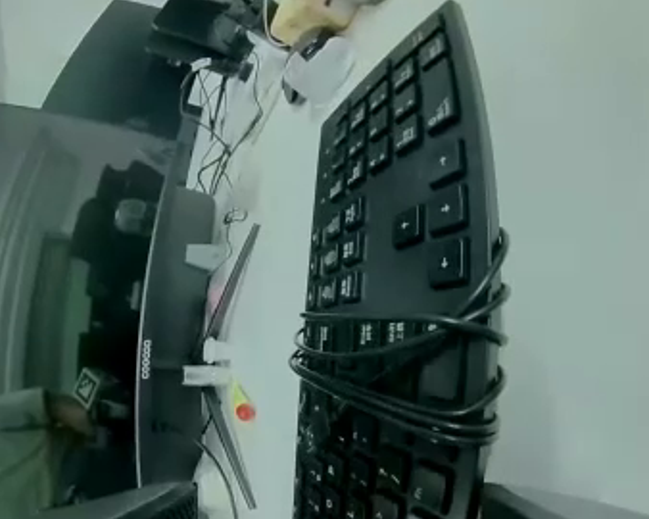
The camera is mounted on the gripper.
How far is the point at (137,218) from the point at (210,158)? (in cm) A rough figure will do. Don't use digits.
Forty-one centimetres.
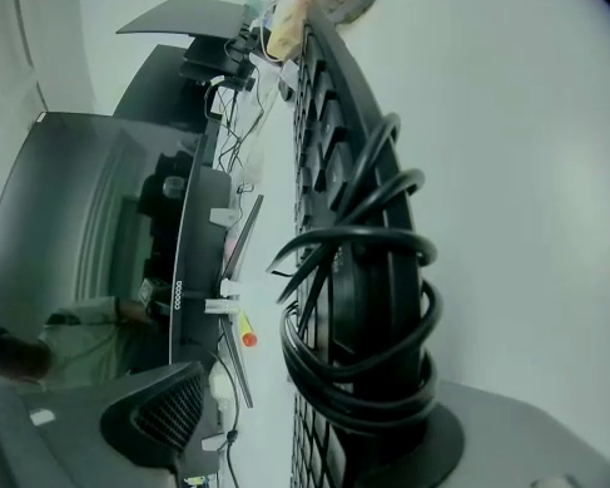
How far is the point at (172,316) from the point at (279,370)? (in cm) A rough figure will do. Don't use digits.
Eighteen centimetres.
